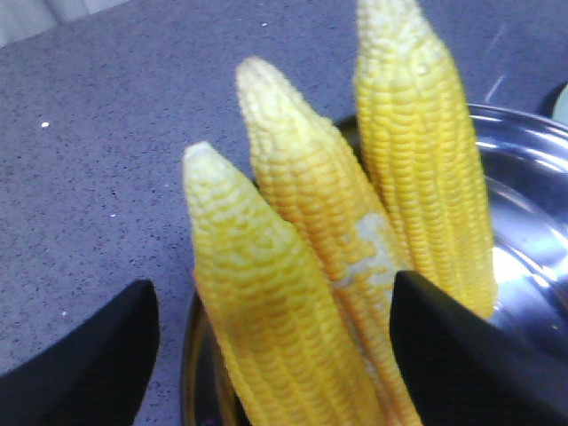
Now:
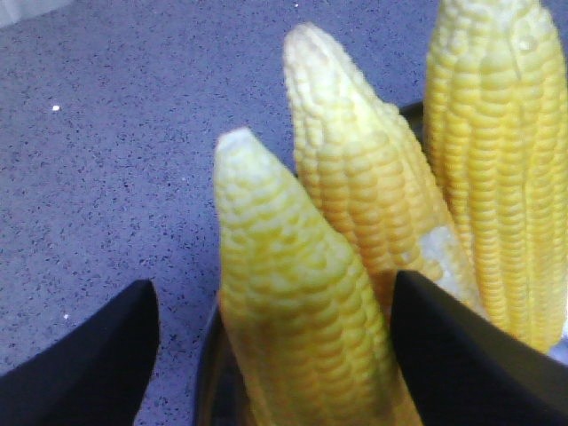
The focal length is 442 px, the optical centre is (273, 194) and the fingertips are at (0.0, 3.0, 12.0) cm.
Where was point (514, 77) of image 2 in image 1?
[415, 94]
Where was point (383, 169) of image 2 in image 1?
[321, 169]
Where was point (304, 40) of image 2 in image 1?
[251, 70]
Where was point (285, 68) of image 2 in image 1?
[238, 92]
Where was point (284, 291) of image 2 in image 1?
[240, 266]
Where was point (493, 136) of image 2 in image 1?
[406, 140]
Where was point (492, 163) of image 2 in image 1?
[408, 162]
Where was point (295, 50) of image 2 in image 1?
[244, 78]
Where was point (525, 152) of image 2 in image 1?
[433, 152]
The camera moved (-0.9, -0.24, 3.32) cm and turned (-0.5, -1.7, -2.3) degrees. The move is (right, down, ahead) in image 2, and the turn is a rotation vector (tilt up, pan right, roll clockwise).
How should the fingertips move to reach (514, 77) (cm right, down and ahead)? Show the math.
Same point in image 1: (415, 94)
Lens distortion: small
With the camera's turn undone = (415, 94) rotated by (0.5, 1.7, 2.3) degrees = (434, 95)
Disparity in x = 434 - 514 = -80 px
Pixels from centre = 434 - 273 = 161 px
Depth = (focal length · move right - pixels from centre · move ahead) / disparity = (442 · (-0.9) - 161 · 3.32) / (-80) = (-397.8 - 534.52) / (-80) = -932.32 / (-80) = 11.7 cm
Right of the camera = (x - centre x) · depth / focal length = (514 - 273) · 11.7 / 442 = 6.4 cm
Down from the camera = (y - centre y) · depth / focal length = (77 - 194) · 11.7 / 442 = -3.1 cm
From the fingertips = (right, down, depth) - fingertips = (6.4, -3.1, 11.7) - (0.0, 3.0, 12.0) = (6.4, -6.1, -0.3) cm
If I closed now, would that point be between the fingertips? no
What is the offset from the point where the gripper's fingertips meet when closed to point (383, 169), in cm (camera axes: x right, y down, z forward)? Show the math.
Same point in image 1: (321, 169)
Lens distortion: small
With the camera's turn undone = (321, 169) rotated by (0.5, 1.7, 2.3) degrees = (335, 167)
Disparity in x = 335 - 383 = -48 px
Pixels from centre = 335 - 273 = 62 px
Depth = (focal length · move right - pixels from centre · move ahead) / disparity = (442 · (-0.9) - 62 · 3.32) / (-48) = (-397.8 - 205.84) / (-48) = -603.64 / (-48) = 12.6 cm
Right of the camera = (x - centre x) · depth / focal length = (383 - 273) · 12.6 / 442 = 3.1 cm
Down from the camera = (y - centre y) · depth / focal length = (169 - 194) · 12.6 / 442 = -0.7 cm
From the fingertips = (right, down, depth) - fingertips = (3.1, -0.7, 12.6) - (0.0, 3.0, 12.0) = (3.1, -3.7, 0.6) cm
If I closed now, would that point be between the fingertips? no
